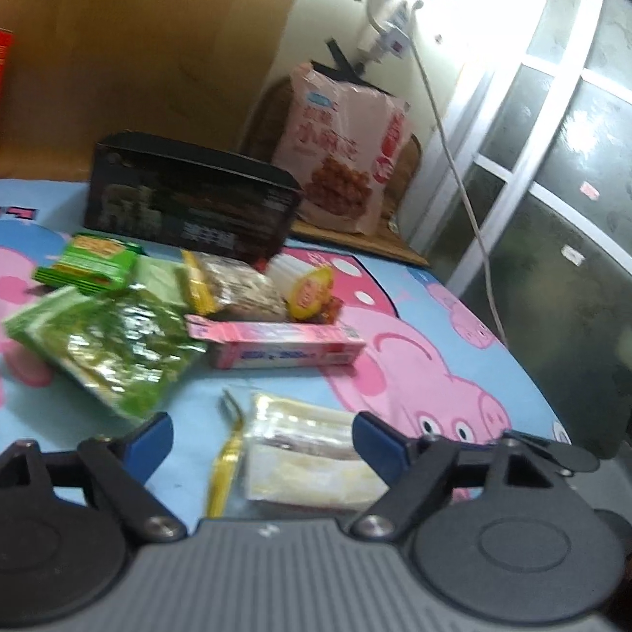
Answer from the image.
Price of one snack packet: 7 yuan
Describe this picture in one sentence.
A gripper faces a table with a blue cartoon-pig cover, holding green packets, a pink box, a black box, a large pink bag and other packaged items.
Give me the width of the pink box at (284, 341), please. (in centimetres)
Roughly 2.9 centimetres
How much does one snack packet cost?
One snack packet costs 7 yuan.
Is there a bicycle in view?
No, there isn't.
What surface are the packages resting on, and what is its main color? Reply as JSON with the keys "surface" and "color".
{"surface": "table with a cartoon-patterned cover", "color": "blue"}
